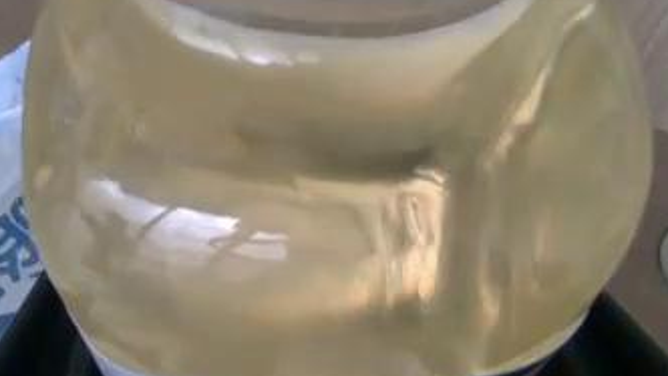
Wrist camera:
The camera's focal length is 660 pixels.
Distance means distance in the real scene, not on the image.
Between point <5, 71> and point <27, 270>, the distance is seven centimetres.
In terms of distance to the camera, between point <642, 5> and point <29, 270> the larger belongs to point <642, 5>.
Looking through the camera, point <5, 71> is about twenty-one centimetres away.
